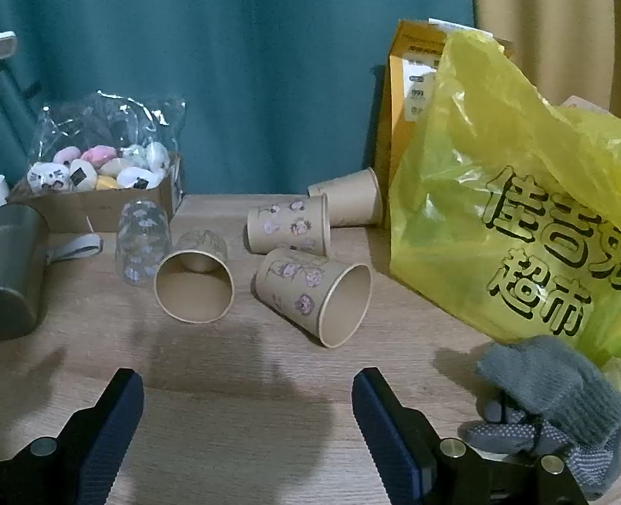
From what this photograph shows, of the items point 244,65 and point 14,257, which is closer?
point 14,257

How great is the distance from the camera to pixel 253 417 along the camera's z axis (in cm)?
24.9

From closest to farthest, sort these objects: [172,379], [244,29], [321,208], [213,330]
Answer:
[172,379], [213,330], [321,208], [244,29]

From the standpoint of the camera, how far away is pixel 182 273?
1.093 ft

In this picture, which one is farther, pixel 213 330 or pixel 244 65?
pixel 244 65

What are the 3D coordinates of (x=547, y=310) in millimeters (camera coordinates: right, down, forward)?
(216, 47, 282)

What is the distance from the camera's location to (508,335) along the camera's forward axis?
304 mm

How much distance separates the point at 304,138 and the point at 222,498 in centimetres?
44.3

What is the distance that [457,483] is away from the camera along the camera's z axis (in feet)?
0.21

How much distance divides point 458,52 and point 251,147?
0.34m

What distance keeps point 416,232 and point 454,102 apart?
0.441 feet

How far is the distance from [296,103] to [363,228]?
0.19m

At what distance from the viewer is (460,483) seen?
64 mm

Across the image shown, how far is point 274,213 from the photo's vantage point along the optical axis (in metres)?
0.39

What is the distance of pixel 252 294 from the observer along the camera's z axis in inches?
14.37

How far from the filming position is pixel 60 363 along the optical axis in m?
0.27

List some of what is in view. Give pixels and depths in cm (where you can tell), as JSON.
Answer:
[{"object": "clear glass", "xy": [142, 248]}, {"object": "yellow plastic bag", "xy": [541, 230], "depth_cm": 29.3}, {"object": "printed cup", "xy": [313, 294], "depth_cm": 28.3}]

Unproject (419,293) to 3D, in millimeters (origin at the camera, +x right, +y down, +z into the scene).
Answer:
(114, 41, 374)
